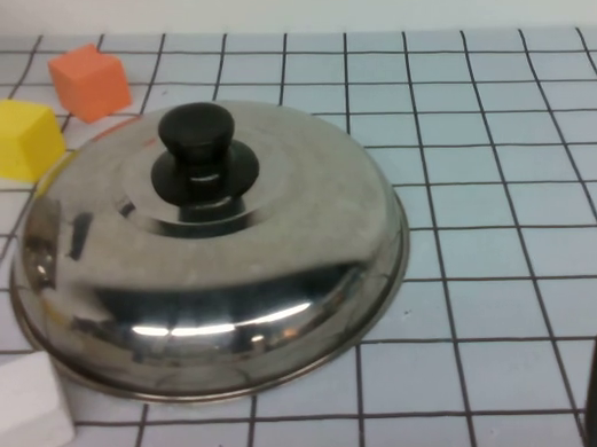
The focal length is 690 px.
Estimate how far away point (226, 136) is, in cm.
34.9
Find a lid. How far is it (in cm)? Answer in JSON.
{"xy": [288, 237], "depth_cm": 34.3}
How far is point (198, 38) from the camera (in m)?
0.569
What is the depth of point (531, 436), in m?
0.325
